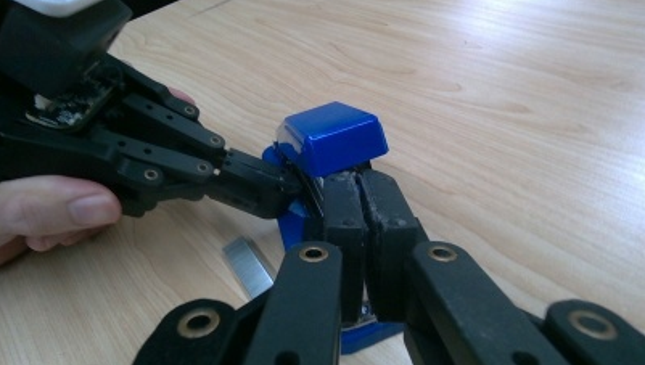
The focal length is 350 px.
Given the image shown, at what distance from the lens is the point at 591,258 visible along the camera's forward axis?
15.9cm

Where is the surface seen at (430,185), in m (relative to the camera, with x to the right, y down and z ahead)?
(0.063, 0.002, 0.202)

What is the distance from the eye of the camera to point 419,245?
0.236 ft

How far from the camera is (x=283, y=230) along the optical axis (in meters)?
0.182

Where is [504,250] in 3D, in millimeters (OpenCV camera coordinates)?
(89, 33, 169)

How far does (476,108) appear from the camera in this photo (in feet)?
0.795

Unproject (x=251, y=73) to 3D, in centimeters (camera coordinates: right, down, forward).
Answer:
(-6.4, -10.0, 32.0)

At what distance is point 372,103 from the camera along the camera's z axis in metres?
0.263

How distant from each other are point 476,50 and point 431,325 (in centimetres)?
28.8

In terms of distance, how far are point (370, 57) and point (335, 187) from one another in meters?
0.246

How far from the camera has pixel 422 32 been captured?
326 millimetres

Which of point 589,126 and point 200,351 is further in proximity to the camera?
point 589,126

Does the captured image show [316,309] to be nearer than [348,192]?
Yes

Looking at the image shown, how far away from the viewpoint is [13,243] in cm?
19.4

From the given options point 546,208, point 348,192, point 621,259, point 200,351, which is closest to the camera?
point 200,351

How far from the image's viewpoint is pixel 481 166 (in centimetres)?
20.7

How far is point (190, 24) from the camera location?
419 mm

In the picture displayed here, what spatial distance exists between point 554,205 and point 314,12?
1.056 ft

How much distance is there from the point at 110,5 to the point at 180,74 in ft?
0.731

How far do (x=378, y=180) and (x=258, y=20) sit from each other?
36.7cm

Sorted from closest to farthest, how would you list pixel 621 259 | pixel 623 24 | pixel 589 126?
1. pixel 621 259
2. pixel 589 126
3. pixel 623 24

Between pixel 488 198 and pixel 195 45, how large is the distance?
33.4 cm

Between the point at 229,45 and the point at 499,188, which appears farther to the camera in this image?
the point at 229,45
